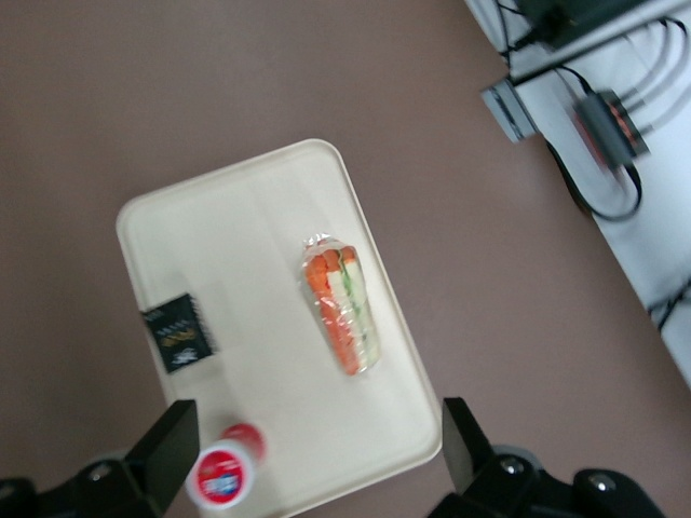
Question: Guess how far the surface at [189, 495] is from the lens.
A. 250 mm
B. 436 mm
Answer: B

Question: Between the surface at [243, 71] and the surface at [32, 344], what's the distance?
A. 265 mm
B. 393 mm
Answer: B

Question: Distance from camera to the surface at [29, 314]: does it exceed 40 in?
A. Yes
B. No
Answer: B

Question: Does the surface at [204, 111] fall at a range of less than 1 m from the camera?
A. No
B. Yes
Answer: B

